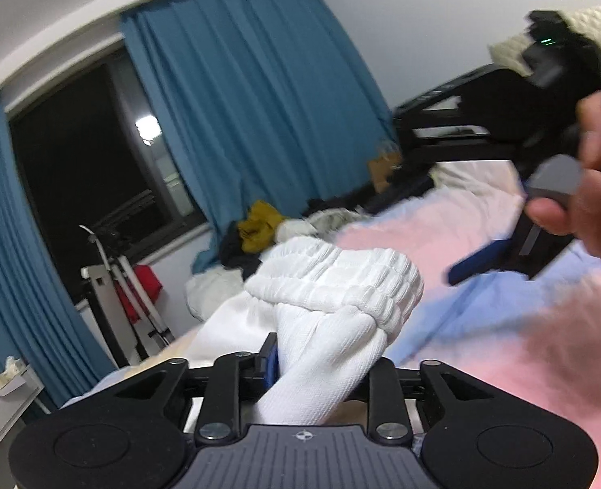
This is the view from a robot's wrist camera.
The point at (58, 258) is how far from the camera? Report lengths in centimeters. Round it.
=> Close to 142 centimeters.
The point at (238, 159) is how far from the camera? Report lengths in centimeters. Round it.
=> Close to 159 centimeters.
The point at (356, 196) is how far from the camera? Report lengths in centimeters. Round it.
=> Close to 170 centimeters.
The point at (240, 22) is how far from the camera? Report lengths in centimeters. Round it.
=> Close to 151 centimeters.
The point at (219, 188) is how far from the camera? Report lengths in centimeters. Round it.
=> Close to 150 centimeters.
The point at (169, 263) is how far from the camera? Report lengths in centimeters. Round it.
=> Close to 154 centimeters.
